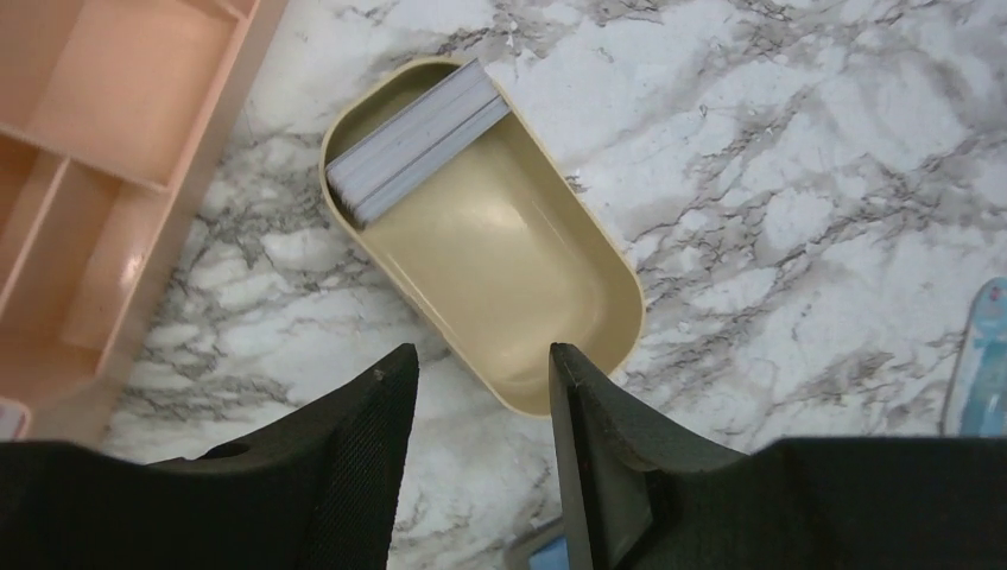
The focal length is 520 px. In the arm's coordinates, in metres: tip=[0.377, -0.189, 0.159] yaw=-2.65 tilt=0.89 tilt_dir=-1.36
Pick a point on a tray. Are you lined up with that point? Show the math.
Tray: pixel (491, 248)
Where the gripper would land if it went straight down: (408, 318)
Error right in the image ≈ 0.047 m
Error up in the image ≈ 0.039 m
Image right, in the arm's axes = (cos(yaw), sin(yaw)) = (cos(-2.65), sin(-2.65)) = (-0.882, -0.472)
Image up, in the arm's axes = (-sin(yaw), cos(yaw)) = (0.472, -0.882)
Move = error right × image right + error up × image up = 0.047 × (-0.882, -0.472) + 0.039 × (0.472, -0.882) = (-0.023, -0.057) m
Target = tip + move = (0.377, -0.189) + (-0.023, -0.057) = (0.354, -0.246) m
Length of the move = √((-0.023)² + (-0.057)²) = 0.061 m
Lined up (within 0.02 m)? 0.061 ≥ 0.02, so no
